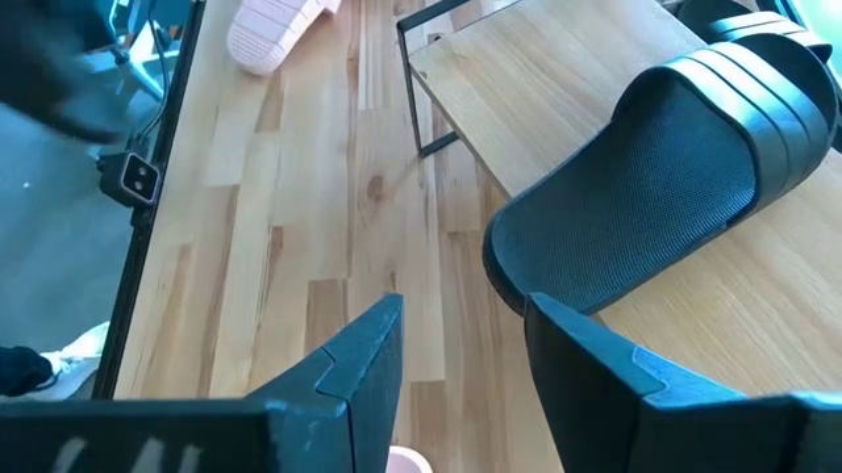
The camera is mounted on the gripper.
Alignment to the black slide @ x=715, y=138, two components please: lateral and vertical. In centimeters, please.
right by 14.1 cm and up by 2.6 cm
Robot self-check: advance 8 cm in gripper direction; still short of the black slide @ x=715, y=138?
yes
